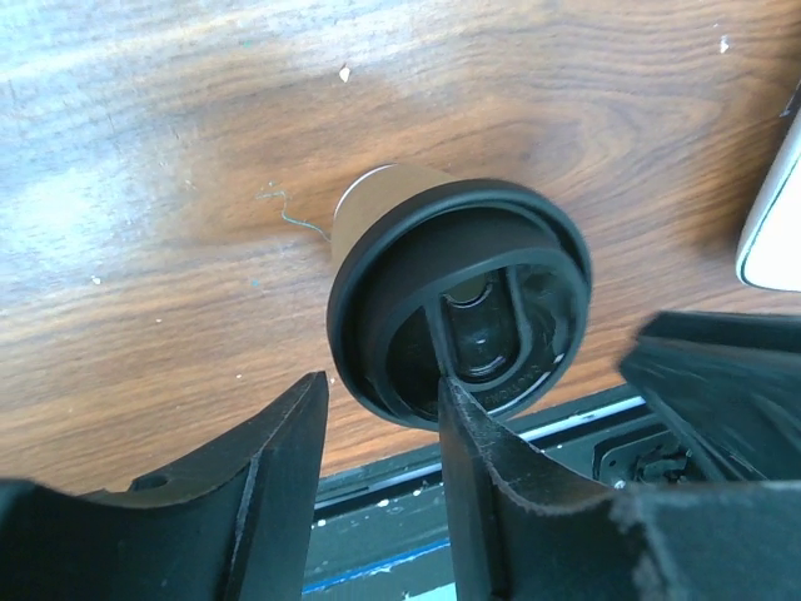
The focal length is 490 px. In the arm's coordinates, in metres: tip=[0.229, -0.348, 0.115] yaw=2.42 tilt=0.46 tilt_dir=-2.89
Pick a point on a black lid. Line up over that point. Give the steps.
Black lid: at (463, 324)
Spot straight below the gripper: (381, 385)
Error right in the image ≈ 0.027 m
Error up in the image ≈ 0.015 m
Image right, in the arm's axes = (cos(yaw), sin(yaw)) = (cos(2.42), sin(2.42)) = (-0.751, 0.661)
Image up, in the arm's axes = (-sin(yaw), cos(yaw)) = (-0.661, -0.751)
Move = error right × image right + error up × image up = 0.027 × (-0.751, 0.661) + 0.015 × (-0.661, -0.751) = (-0.030, 0.007) m
New position = tip + move = (0.229, -0.348) + (-0.030, 0.007) = (0.199, -0.341) m
Distance to move = √((-0.030)² + 0.007²) = 0.031 m
Lined up before the move (within 0.02 m)? 0.031 ≥ 0.02, so no
